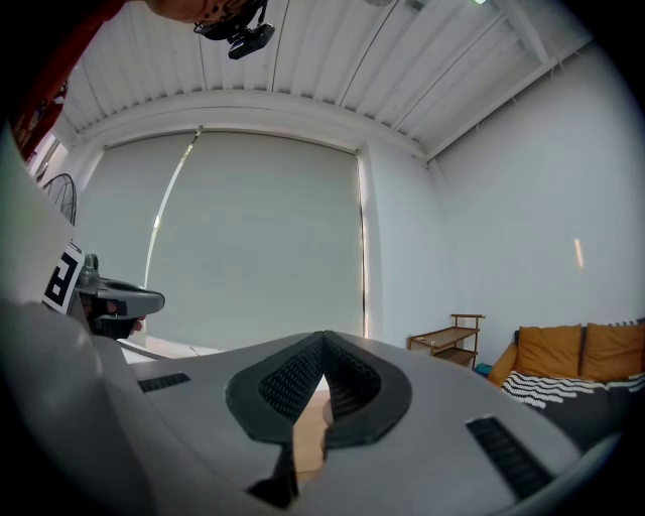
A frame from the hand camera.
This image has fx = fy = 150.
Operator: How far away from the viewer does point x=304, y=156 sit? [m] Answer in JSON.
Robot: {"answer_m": 1.335}
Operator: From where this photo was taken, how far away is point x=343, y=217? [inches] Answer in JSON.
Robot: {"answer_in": 52.6}
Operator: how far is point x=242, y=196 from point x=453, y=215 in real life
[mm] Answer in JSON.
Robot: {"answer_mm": 2174}
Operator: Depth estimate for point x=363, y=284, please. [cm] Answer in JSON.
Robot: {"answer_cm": 127.5}
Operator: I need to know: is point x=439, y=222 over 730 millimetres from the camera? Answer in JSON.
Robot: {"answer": true}
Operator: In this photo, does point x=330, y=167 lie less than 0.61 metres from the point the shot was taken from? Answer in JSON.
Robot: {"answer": false}
